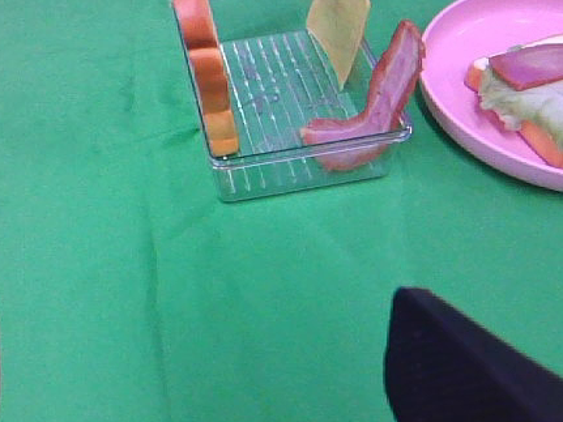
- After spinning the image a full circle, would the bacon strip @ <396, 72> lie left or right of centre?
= right
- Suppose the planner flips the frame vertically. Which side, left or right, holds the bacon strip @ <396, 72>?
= right
